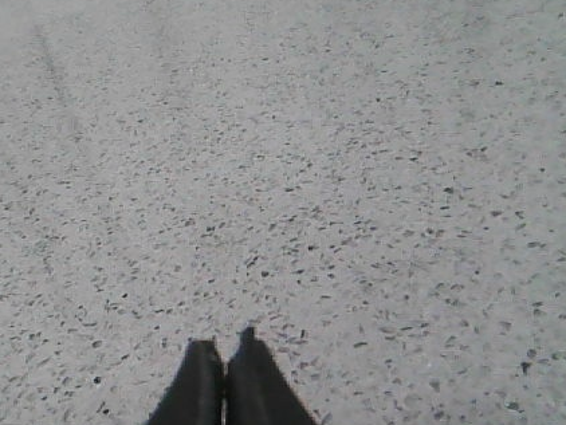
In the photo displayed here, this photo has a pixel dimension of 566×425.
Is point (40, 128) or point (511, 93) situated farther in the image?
point (40, 128)

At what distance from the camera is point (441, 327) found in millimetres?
176

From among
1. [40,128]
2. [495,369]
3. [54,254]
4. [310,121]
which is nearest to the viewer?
[495,369]

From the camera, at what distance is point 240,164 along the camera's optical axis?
0.257 meters

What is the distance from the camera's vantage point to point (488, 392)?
159mm

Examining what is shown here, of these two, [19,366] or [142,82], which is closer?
[19,366]

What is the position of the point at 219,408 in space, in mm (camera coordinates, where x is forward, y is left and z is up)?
(91, 9, -27)

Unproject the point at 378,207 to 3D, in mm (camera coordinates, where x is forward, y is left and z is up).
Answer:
(220, -31, 2)

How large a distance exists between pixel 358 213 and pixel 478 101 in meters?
0.079

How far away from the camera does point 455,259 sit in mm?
195

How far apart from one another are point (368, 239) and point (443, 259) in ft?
0.079

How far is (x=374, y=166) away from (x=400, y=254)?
4.8 cm

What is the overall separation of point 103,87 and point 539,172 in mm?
222

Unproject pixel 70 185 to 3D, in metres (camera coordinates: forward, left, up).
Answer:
(0.268, 0.088, 0.011)

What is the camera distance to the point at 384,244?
0.205 metres

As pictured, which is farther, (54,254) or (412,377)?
(54,254)

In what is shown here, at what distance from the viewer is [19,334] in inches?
7.89

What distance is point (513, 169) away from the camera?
22.3 centimetres

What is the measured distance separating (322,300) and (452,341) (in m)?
0.037

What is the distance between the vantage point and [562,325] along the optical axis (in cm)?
17.0

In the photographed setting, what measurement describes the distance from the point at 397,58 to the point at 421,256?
0.448 ft

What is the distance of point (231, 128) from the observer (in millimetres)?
282

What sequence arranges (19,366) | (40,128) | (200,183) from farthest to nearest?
(40,128), (200,183), (19,366)
